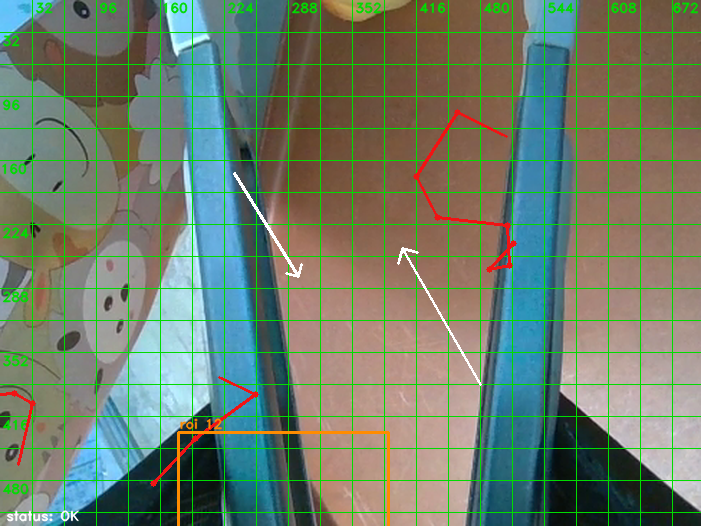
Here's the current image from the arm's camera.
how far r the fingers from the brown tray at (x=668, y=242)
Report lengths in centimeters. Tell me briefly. The fingertips are 8.2 centimetres from the brown tray at (x=668, y=242).
